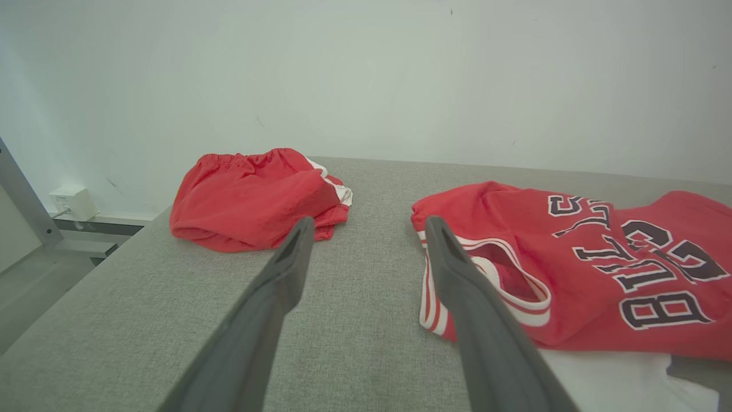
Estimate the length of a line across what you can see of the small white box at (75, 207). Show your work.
Actual size: about 10.7 cm
Endpoints: (65, 186), (82, 221)
Apparent size = sqrt((82 - 65)^2 + (221 - 186)^2) = 39 px
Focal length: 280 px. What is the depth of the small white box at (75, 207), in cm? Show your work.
Depth = focal length * actual size / apparent size = 280 * 10.7 / 39 = 76.8 cm
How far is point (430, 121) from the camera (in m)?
0.61
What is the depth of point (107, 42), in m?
0.56
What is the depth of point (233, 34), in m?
0.55
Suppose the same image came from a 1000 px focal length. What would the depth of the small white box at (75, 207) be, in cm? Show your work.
Depth = focal length * actual size / apparent size = 1000 * 10.7 / 39 = 274.4 cm
